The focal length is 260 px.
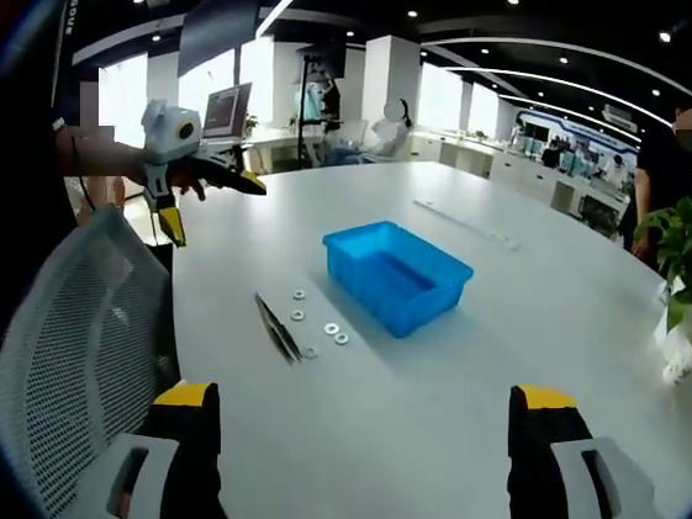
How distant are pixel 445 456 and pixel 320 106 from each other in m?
2.349

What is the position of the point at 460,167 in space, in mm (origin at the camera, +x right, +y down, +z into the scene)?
(1504, -1256, 3094)

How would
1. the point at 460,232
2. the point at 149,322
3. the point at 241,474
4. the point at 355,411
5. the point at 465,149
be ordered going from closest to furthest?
the point at 241,474, the point at 355,411, the point at 149,322, the point at 460,232, the point at 465,149

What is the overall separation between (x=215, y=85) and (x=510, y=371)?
3.948 m

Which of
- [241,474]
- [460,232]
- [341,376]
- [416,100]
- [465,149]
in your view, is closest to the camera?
[241,474]

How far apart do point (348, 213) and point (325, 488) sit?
502mm

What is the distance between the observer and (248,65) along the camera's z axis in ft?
8.869

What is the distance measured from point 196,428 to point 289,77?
4032mm

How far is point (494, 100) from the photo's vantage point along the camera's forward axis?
15.054ft

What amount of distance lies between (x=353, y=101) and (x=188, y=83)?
2716 mm

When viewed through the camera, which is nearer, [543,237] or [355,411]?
[355,411]

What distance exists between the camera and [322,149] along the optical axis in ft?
7.936

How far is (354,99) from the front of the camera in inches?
153.57

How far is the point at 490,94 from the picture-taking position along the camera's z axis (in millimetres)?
4480

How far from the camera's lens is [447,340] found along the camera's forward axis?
0.855ft

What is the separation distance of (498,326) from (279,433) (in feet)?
0.891

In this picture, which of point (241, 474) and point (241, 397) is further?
point (241, 397)

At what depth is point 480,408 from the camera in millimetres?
185

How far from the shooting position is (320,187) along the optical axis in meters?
0.731

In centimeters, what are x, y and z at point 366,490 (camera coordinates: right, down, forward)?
(1.1, 16.5, 13.2)

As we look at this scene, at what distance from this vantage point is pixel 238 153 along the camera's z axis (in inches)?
35.75

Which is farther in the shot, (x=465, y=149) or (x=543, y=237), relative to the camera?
(x=465, y=149)

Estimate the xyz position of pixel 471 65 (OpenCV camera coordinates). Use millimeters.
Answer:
(2491, -4110, 3862)
